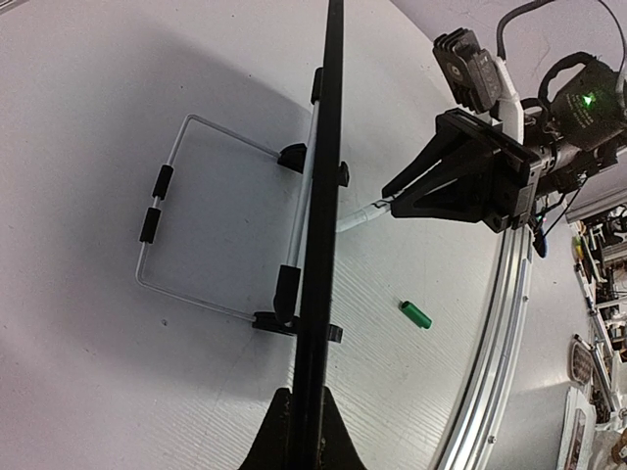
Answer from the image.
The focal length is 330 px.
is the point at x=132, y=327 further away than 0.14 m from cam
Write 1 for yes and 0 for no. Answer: 1
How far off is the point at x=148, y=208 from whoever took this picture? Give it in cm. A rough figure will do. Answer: 24 cm
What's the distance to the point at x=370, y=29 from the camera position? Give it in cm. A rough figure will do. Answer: 51 cm
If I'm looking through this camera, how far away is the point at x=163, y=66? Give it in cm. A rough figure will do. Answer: 29 cm
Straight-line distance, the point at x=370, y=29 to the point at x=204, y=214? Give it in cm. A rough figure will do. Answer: 47 cm
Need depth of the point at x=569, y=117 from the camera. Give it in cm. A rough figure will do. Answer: 19 cm
